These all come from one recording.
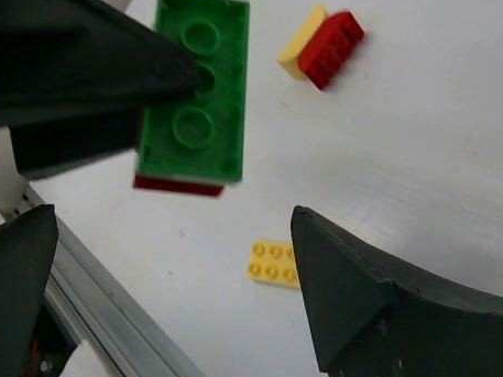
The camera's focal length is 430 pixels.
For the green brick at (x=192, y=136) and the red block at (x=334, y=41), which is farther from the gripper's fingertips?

red block

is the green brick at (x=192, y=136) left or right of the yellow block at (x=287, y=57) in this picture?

left

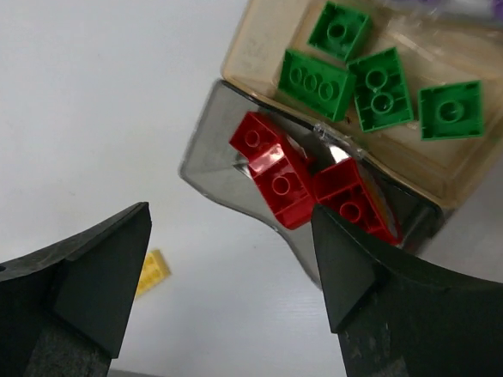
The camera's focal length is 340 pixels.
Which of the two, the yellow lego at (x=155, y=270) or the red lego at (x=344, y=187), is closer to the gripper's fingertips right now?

red lego

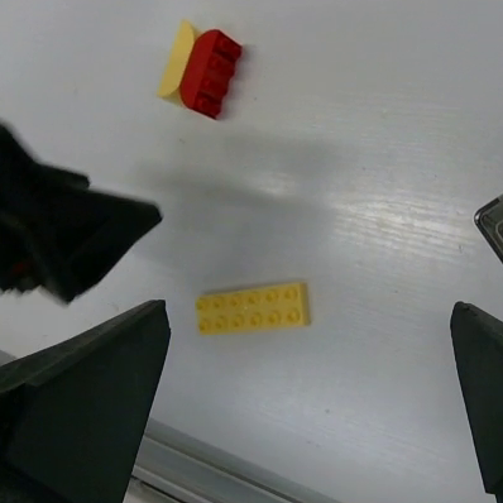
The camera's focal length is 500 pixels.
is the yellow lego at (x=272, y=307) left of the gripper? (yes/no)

Yes.

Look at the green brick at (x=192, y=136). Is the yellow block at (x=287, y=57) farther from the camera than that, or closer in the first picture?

farther

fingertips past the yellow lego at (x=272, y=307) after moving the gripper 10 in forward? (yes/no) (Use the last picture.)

Yes.

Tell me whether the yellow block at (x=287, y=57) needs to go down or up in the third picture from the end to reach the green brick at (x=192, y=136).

down

